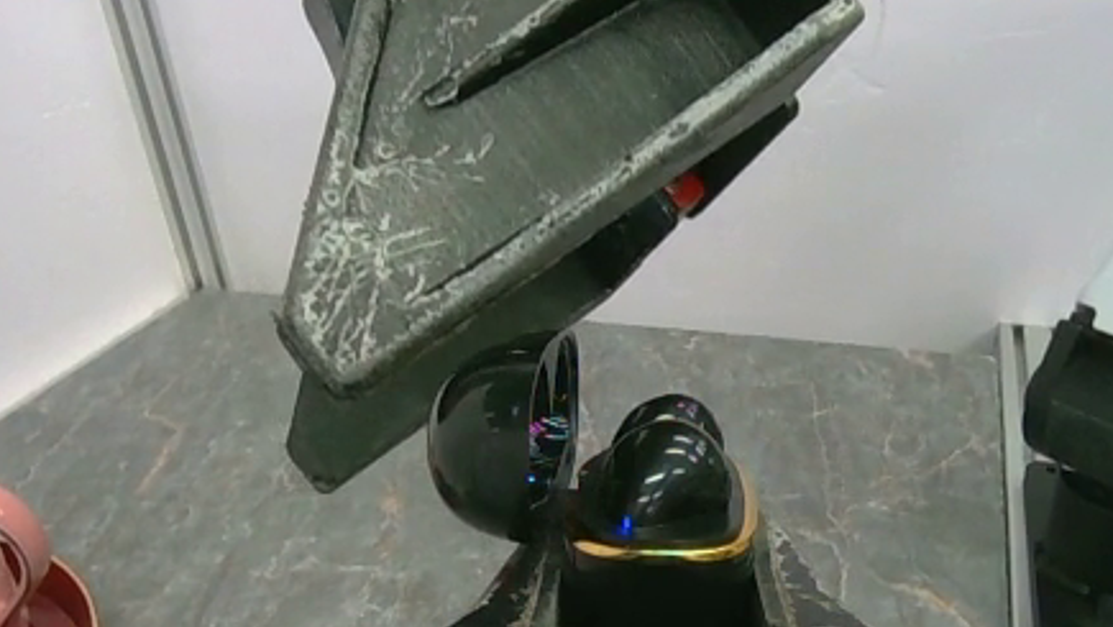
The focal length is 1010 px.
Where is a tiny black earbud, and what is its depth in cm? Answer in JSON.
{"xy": [505, 413], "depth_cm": 12.2}
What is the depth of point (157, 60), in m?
0.847
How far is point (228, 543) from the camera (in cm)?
59.2
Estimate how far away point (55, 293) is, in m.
0.800
